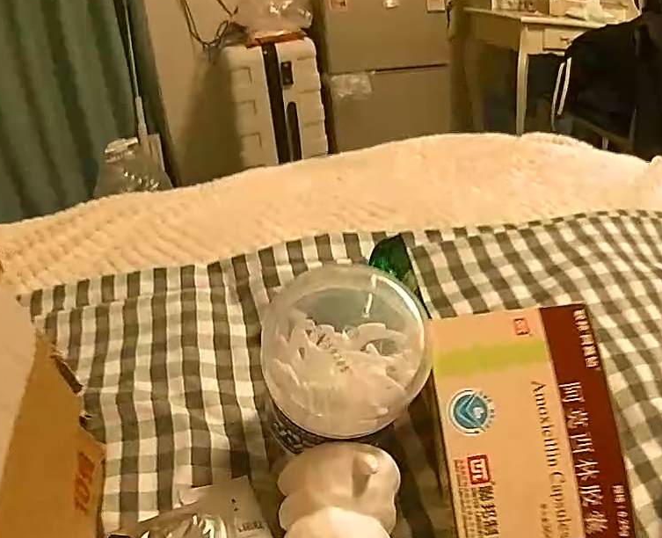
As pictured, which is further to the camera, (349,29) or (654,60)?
(349,29)

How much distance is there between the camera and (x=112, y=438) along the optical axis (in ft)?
0.81

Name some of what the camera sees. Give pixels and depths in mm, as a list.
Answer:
- white figurine [345,531]: 177 mm

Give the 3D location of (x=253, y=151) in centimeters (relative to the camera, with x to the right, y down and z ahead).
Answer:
(-23.5, -36.7, 163.6)

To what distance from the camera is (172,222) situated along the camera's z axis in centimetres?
41.9

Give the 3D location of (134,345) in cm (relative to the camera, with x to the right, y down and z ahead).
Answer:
(-11.5, 4.1, 30.1)

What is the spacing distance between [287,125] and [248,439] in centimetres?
146.8

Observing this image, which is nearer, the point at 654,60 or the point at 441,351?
the point at 441,351

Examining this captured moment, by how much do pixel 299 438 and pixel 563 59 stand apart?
5.498 ft

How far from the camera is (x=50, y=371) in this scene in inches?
7.71

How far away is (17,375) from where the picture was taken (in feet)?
0.54

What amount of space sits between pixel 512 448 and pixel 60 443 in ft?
0.58

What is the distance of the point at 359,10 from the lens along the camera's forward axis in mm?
1516

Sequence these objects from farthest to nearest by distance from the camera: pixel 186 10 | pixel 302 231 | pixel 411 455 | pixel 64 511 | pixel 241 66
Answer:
pixel 186 10 → pixel 241 66 → pixel 302 231 → pixel 411 455 → pixel 64 511

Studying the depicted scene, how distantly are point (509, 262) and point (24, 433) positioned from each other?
0.28m

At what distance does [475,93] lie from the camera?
1983mm

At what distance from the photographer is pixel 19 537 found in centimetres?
13.1

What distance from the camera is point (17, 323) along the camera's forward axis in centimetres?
17.6
